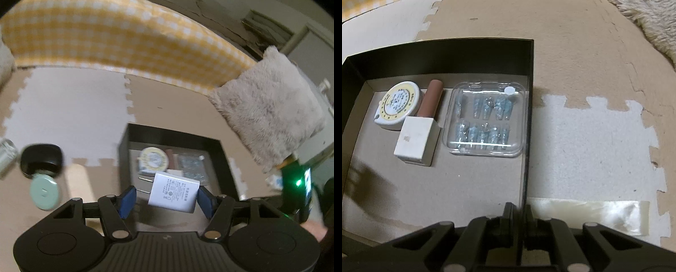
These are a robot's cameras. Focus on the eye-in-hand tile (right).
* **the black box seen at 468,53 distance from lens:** 17.4cm.
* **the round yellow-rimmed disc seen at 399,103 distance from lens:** 19.1cm.
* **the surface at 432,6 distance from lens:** 30.9cm.
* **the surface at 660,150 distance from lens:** 18.2cm.
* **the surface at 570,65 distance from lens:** 23.1cm.
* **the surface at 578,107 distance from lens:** 20.5cm.
